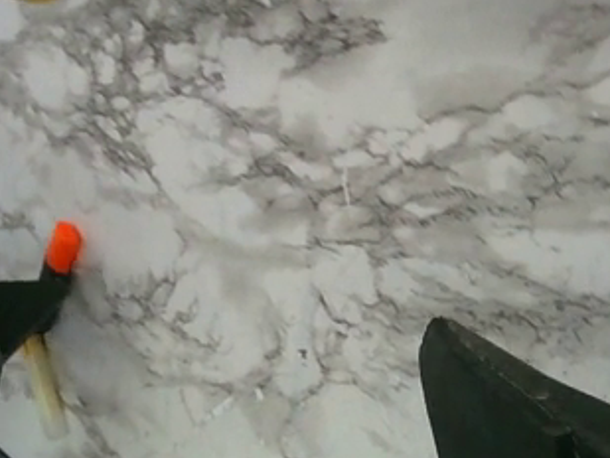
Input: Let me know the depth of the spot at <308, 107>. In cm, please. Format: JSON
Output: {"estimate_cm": 41.2}
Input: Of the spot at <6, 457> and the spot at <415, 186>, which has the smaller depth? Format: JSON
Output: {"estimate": "spot at <415, 186>"}
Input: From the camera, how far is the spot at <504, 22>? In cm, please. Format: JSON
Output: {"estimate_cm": 32.9}
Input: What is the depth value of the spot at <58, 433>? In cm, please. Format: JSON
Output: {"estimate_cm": 62.6}
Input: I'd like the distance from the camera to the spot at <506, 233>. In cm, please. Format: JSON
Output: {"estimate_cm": 33.3}
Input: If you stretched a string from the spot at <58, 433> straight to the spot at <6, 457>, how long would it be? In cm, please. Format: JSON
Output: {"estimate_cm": 14.4}
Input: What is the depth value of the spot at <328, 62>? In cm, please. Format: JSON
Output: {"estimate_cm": 40.0}
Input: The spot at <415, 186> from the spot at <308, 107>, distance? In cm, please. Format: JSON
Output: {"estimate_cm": 8.1}
